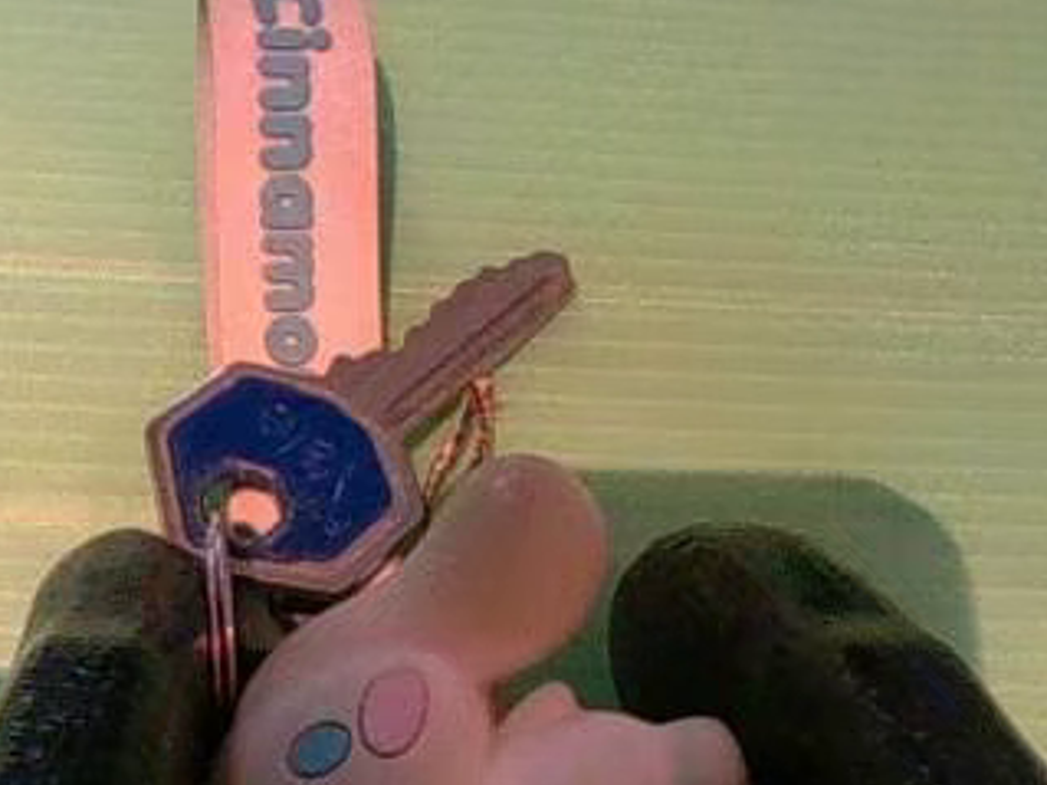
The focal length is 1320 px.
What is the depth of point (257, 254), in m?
0.114
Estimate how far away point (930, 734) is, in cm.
7.0
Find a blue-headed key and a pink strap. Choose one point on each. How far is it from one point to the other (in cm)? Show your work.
Blue-headed key: pixel (310, 441), depth ≈ 10.7 cm
Pink strap: pixel (290, 87), depth ≈ 11.7 cm
Gap across the image ≈ 3.2 cm
Depth gap = 11.7 − 10.7 = 1.0 cm
Distance = √(gap across the image² + depth gap²) = √(3.2² + 1.0²) = 3.4 cm
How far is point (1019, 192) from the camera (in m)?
0.135
